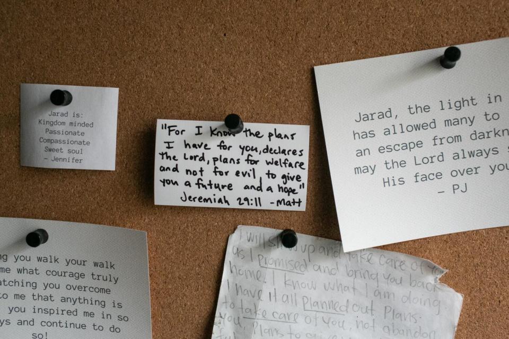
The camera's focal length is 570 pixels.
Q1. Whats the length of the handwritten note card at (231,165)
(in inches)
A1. close to 3.5 in

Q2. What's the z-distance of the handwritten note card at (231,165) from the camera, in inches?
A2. 13.2 in or so.

